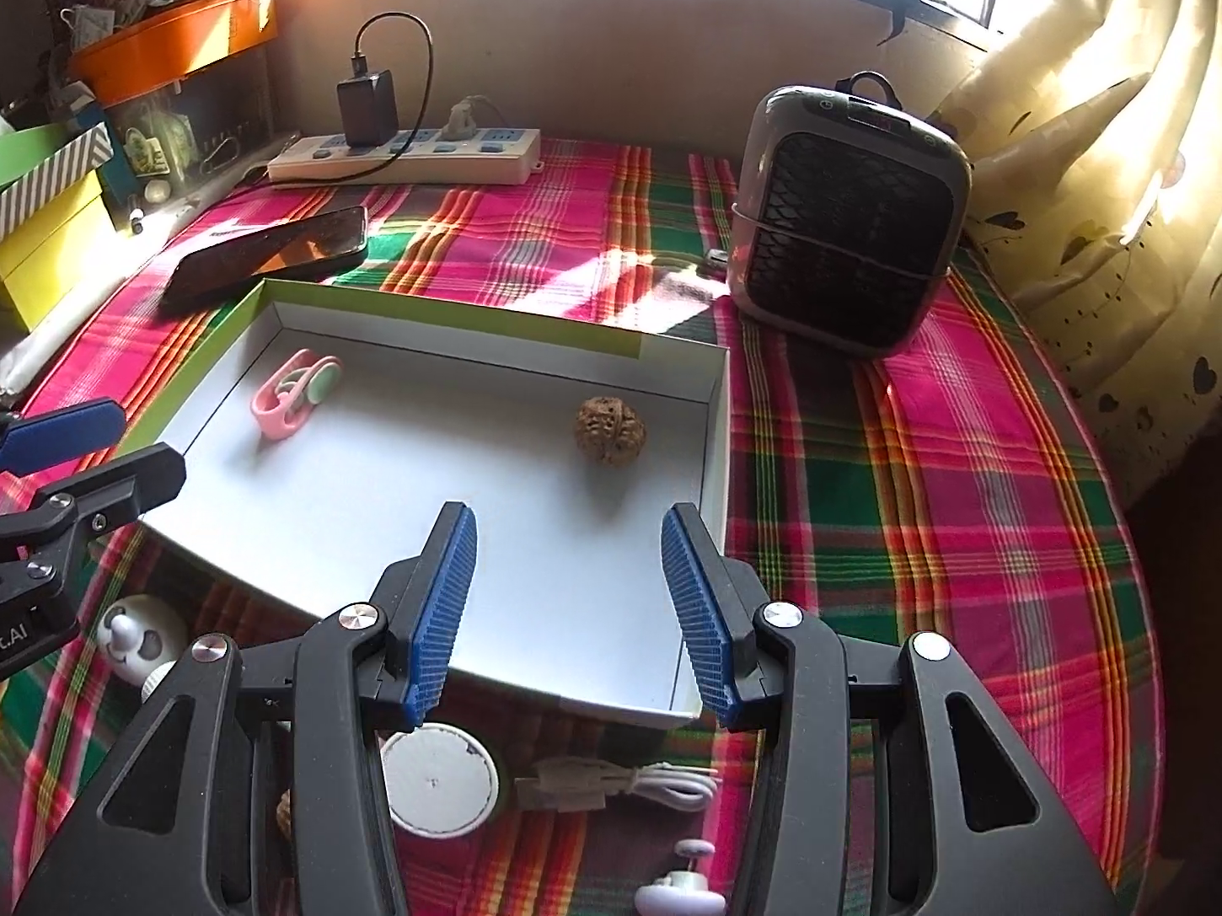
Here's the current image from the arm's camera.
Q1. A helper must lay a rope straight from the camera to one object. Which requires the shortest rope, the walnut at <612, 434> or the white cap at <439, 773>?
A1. the white cap

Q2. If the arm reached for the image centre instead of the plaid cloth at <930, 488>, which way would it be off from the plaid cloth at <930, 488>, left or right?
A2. left

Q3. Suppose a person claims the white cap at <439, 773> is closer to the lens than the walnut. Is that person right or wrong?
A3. right

